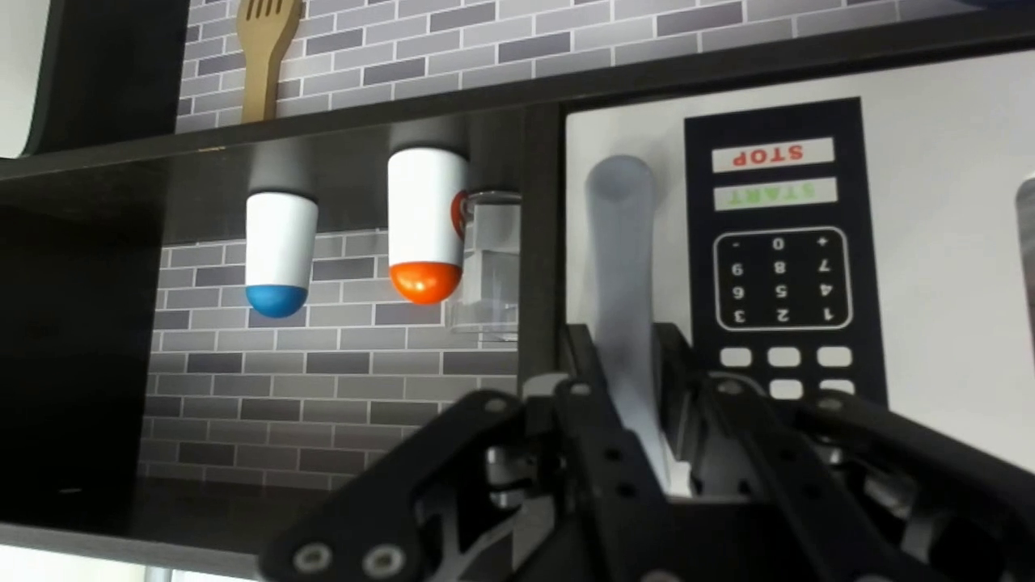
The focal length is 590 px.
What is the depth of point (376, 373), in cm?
34.6
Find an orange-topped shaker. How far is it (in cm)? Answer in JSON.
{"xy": [425, 211], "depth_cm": 23.9}
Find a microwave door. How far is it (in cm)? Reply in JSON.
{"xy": [946, 211], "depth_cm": 16.7}
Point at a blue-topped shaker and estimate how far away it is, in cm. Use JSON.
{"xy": [280, 243], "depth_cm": 29.7}
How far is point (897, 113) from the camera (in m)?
0.17
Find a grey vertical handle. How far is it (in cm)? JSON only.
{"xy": [621, 234], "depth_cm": 16.9}
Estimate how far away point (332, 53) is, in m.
0.38
